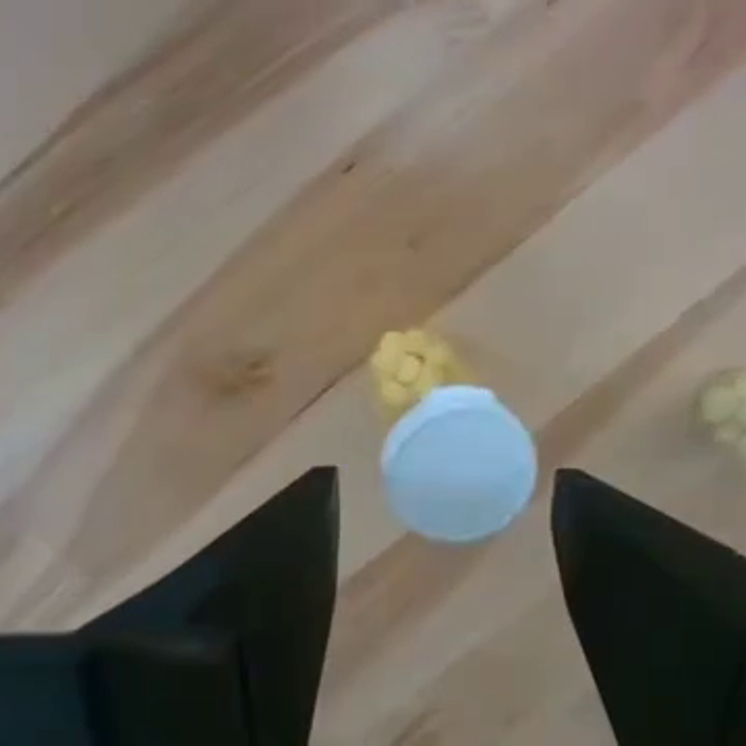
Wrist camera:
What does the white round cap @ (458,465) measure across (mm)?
26 millimetres

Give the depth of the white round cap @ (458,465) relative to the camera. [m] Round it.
0.11 metres

